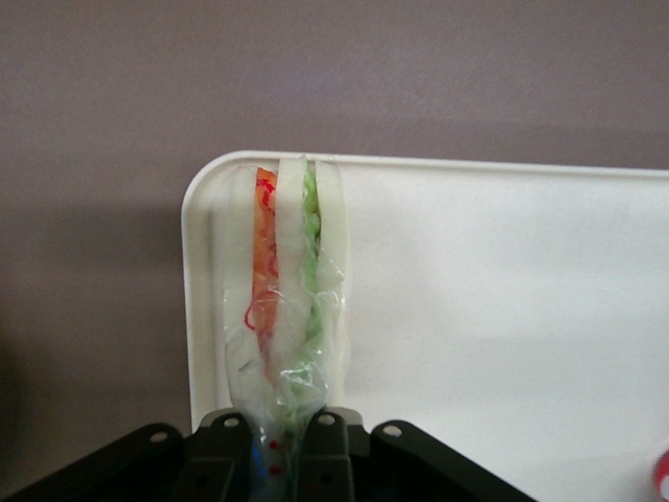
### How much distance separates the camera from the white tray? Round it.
about 23 cm

